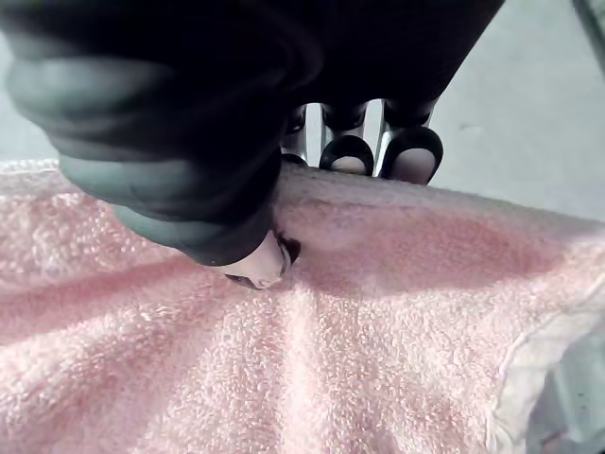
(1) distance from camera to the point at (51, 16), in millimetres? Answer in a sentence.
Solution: From the viewpoint of this photo, the point at (51, 16) is 32 mm away.
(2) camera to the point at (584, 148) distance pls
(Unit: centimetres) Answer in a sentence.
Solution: Measured from the camera, the point at (584, 148) is 41.5 cm away.
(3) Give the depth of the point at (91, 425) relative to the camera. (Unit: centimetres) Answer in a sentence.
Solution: The distance between the lens and the point at (91, 425) is 13.8 cm.
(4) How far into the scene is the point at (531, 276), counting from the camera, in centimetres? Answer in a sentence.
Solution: From where the picture was taken, the point at (531, 276) is about 15.5 cm away.
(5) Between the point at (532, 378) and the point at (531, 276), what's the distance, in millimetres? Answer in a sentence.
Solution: The direct distance between the point at (532, 378) and the point at (531, 276) works out to 56 mm.
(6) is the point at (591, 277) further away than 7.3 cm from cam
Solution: Yes
